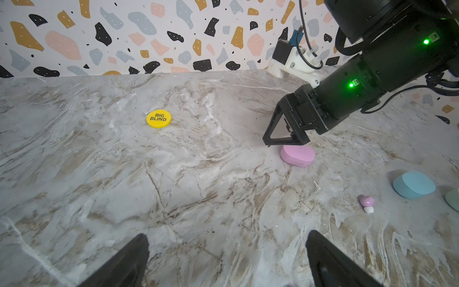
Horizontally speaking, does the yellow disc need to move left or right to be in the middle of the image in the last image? Right.
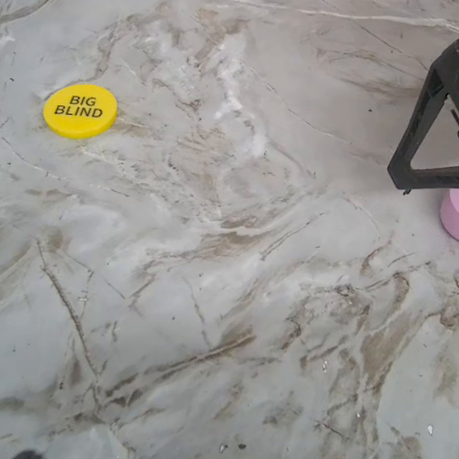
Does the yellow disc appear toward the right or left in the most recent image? Left.
